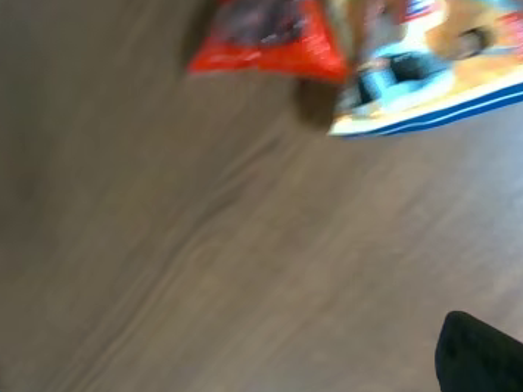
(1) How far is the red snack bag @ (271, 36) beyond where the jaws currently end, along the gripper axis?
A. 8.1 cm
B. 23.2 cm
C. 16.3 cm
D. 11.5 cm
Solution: B. 23.2 cm
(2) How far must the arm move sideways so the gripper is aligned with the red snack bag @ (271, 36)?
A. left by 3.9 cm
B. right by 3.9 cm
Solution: B. right by 3.9 cm
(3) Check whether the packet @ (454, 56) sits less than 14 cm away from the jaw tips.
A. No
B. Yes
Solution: A. No
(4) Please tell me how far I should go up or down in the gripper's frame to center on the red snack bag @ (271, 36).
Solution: Up by 1.7 cm
